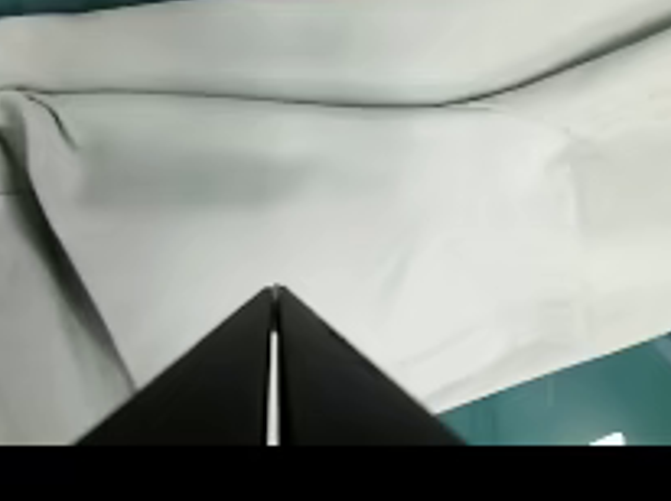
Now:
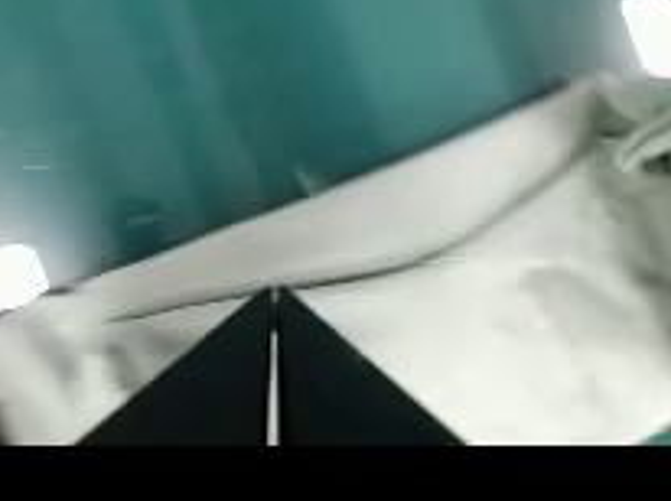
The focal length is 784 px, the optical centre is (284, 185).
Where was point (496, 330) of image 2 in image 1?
[580, 168]
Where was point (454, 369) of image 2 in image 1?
[525, 205]
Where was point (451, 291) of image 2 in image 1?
[545, 112]
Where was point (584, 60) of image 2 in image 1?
out of view
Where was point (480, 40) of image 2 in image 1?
out of view
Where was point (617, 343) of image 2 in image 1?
out of view
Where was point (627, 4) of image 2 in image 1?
out of view
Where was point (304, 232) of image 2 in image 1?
[397, 1]
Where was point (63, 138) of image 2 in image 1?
out of view
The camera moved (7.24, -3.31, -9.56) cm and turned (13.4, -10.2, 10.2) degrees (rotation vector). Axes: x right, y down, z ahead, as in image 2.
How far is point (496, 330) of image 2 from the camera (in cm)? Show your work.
In image 1: (580, 168)
Lens distortion: small
Without the rotation = (580, 168) rotated by (-13.4, 10.2, -10.2) degrees = (767, 288)
Shift in x = 767 - 496 = 271 px
Pixels from centre = 767 - 284 = 483 px
Depth = (focal length · move right - pixels from centre · move ahead) / shift = (784 · 7.24 - 483 · (-9.56)) / 271 = (5676.16 - (-4617.48)) / 271 = 10293.64 / 271 = 38.0 cm
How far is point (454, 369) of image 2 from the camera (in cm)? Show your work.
In image 1: (525, 205)
Lens distortion: small
Without the rotation = (525, 205) rotated by (-13.4, 10.2, -10.2) degrees = (715, 339)
Shift in x = 715 - 454 = 261 px
Pixels from centre = 715 - 284 = 431 px
Depth = (focal length · move right - pixels from centre · move ahead) / shift = (784 · 7.24 - 431 · (-9.56)) / 261 = (5676.16 - (-4120.36)) / 261 = 9796.52 / 261 = 37.5 cm
